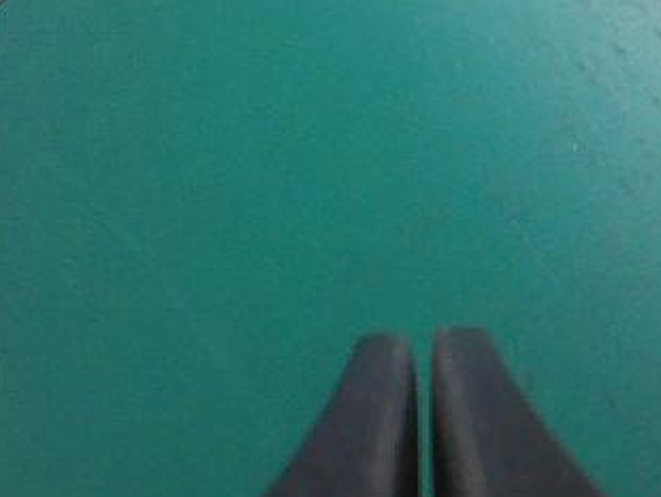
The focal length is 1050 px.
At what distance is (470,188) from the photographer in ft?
1.47

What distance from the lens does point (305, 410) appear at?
0.48 m

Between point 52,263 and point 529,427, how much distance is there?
20.16 inches

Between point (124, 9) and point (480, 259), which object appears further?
point (124, 9)

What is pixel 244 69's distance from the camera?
0.52 m

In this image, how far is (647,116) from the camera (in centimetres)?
40.7

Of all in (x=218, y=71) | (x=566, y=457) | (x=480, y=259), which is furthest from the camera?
(x=218, y=71)

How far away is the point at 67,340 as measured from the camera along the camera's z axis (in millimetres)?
567

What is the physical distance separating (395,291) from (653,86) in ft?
0.46

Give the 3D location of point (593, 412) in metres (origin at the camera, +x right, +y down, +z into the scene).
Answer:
(0.101, 0.063, 0.409)

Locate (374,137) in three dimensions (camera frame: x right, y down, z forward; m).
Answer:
(0.020, -0.050, 0.477)

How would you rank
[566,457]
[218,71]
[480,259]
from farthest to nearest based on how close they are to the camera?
[218,71], [480,259], [566,457]

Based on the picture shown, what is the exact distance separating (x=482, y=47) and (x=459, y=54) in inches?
0.46

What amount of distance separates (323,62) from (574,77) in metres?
0.13

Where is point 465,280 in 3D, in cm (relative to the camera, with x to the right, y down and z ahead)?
(5.7, 1.4, 44.4)

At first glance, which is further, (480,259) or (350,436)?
(480,259)

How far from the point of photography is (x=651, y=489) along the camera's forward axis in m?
0.39

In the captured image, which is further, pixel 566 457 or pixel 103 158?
pixel 103 158

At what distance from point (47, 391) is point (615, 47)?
0.34 meters

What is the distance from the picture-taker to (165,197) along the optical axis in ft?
1.78

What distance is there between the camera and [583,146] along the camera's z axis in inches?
16.57

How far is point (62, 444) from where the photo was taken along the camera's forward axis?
0.56 meters

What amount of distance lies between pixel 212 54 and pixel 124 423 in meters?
0.19
